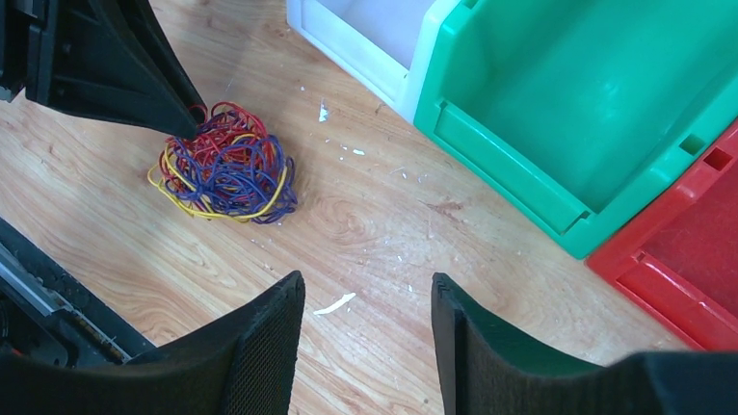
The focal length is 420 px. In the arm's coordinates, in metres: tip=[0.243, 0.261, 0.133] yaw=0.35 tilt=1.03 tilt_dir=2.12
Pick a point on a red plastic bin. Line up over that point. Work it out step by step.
Red plastic bin: at (699, 260)
Spot straight below the gripper: (437, 283)
Offset right in the image ≈ 0.140 m
Offset up in the image ≈ 0.012 m
Image right, in the arm's axes = (cos(yaw), sin(yaw)) = (cos(0.35), sin(0.35)) = (0.939, 0.343)
Image up, in the arm's axes = (-sin(yaw), cos(yaw)) = (-0.343, 0.939)
Move = offset right × image right + offset up × image up = 0.140 × (0.939, 0.343) + 0.012 × (-0.343, 0.939) = (0.127, 0.059) m
New position = tip + move = (0.243, 0.261) + (0.127, 0.059) = (0.370, 0.320) m
Distance to move = √(0.127² + 0.059²) = 0.140 m
Lined up before the move (within 0.02 m)? 0.140 ≥ 0.02, so no
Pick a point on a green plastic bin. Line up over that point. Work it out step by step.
Green plastic bin: at (583, 93)
Spot straight below the gripper: (437, 283)
Offset right in the image ≈ 0.090 m
Offset up in the image ≈ 0.111 m
Image right, in the arm's axes = (cos(yaw), sin(yaw)) = (cos(0.35), sin(0.35)) = (0.939, 0.343)
Image up, in the arm's axes = (-sin(yaw), cos(yaw)) = (-0.343, 0.939)
Move = offset right × image right + offset up × image up = 0.090 × (0.939, 0.343) + 0.111 × (-0.343, 0.939) = (0.046, 0.135) m
New position = tip + move = (0.243, 0.261) + (0.046, 0.135) = (0.289, 0.396) m
Distance to move = √(0.046² + 0.135²) = 0.143 m
Lined up before the move (within 0.02 m)? 0.143 ≥ 0.02, so no
